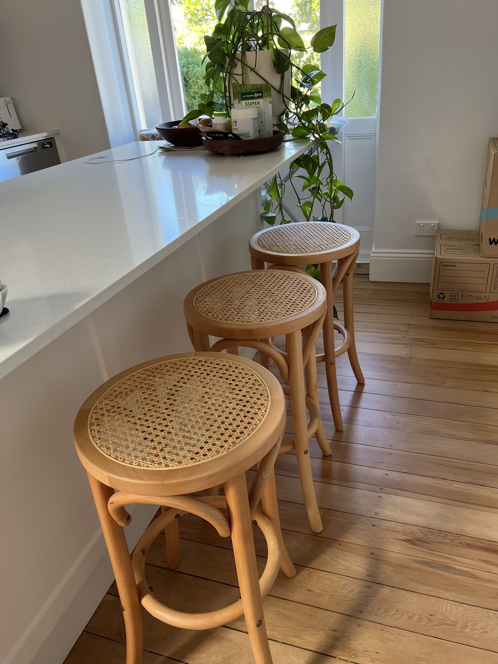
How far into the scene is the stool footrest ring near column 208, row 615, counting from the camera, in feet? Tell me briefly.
5.8 ft, roughly.
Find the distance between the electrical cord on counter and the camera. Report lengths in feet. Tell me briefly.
Approximately 9.3 ft.
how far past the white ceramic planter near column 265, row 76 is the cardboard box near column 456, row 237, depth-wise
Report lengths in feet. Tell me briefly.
Close to 2.4 ft.
